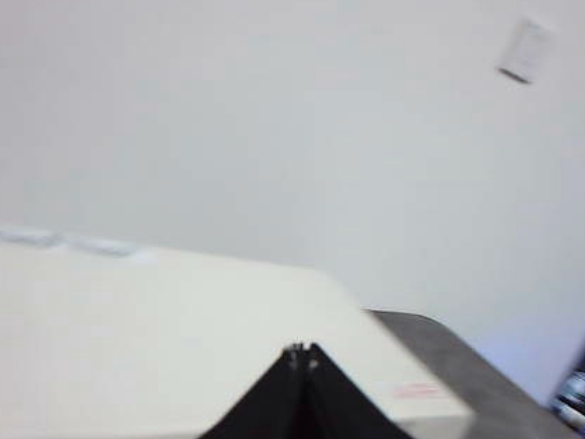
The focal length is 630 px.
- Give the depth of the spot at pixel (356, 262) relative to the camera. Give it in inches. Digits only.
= 41.5
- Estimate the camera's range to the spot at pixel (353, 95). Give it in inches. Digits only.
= 35.4
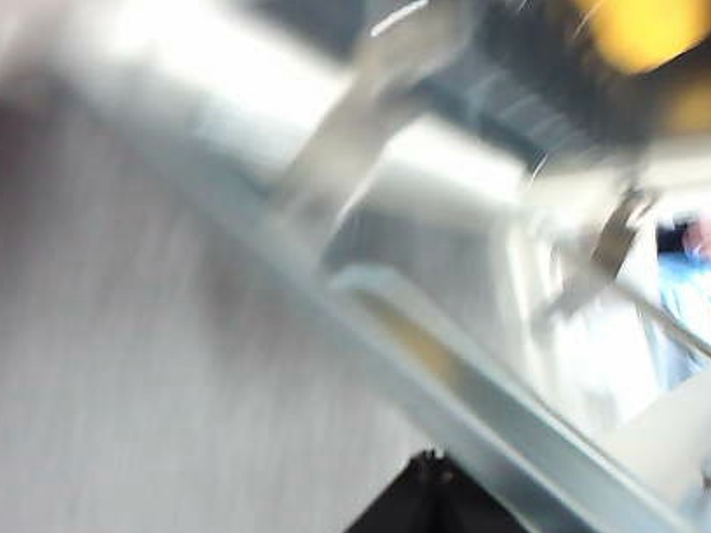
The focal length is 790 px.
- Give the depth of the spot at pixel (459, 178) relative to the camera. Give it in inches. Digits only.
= 14.0
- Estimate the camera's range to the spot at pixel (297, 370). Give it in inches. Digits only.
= 11.0
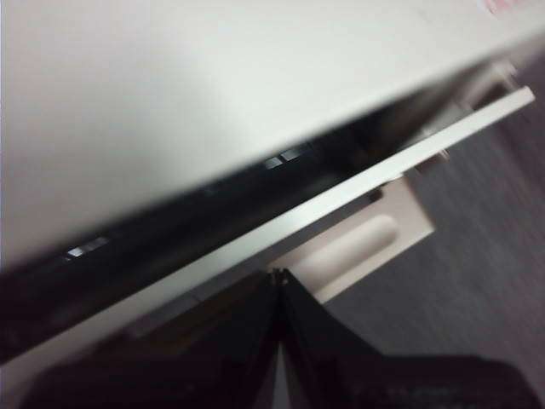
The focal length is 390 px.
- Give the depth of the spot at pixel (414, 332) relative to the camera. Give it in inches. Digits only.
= 12.5
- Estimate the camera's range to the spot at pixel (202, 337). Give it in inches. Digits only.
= 3.5
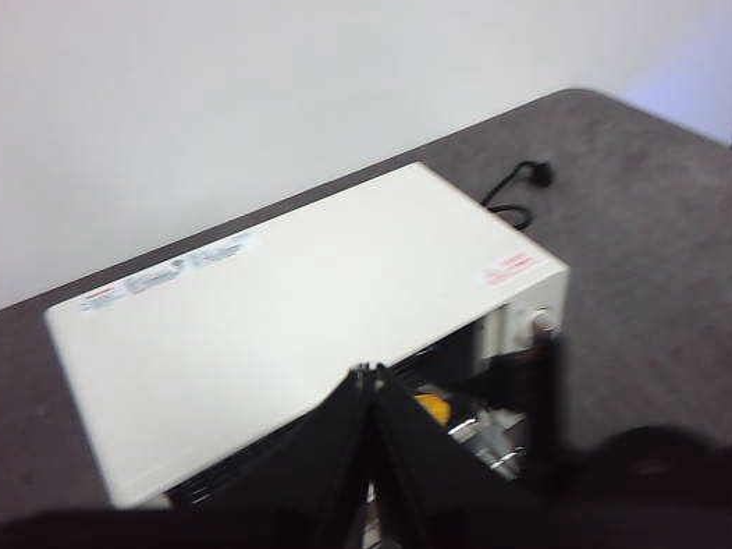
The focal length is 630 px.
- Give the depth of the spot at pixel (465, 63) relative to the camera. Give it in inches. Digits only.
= 39.1
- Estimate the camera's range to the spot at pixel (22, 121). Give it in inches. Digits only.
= 27.6
